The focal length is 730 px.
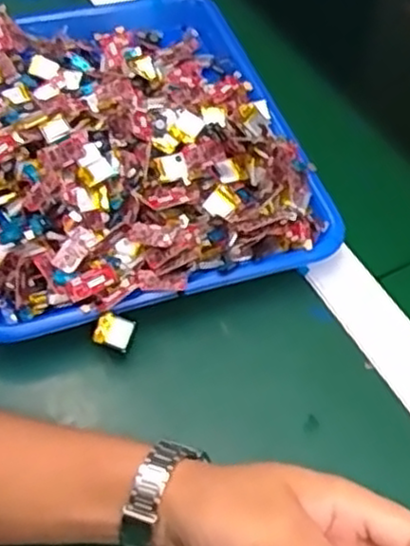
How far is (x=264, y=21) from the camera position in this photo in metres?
1.689

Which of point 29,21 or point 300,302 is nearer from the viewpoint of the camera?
point 300,302

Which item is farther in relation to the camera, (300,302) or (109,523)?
(300,302)

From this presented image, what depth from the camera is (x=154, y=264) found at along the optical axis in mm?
451

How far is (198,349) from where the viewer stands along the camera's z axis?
46.0 cm

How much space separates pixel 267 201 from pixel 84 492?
0.733 ft

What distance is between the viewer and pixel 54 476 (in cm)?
34.8

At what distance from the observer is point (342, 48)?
1.599 meters

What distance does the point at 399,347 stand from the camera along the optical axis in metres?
0.475

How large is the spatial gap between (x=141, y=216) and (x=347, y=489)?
0.224m

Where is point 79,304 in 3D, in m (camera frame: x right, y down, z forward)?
(-0.075, 0.019, 0.443)

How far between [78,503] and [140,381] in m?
0.113

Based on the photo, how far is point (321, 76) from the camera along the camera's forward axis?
5.493 ft

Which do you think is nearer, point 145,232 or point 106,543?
point 106,543

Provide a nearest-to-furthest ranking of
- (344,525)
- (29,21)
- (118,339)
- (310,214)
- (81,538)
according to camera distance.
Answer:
(344,525) < (81,538) < (118,339) < (310,214) < (29,21)

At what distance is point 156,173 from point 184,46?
19.1 cm

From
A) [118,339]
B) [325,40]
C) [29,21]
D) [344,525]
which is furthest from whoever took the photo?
[325,40]

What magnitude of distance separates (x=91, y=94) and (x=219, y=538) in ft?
1.194

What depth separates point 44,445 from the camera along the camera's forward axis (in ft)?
1.173

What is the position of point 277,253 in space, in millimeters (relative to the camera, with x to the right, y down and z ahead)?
(47, -13, 468)

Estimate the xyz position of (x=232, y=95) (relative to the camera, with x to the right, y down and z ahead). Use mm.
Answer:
(22, -140, 566)

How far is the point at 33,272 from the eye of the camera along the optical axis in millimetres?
456

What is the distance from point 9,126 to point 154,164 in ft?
0.432
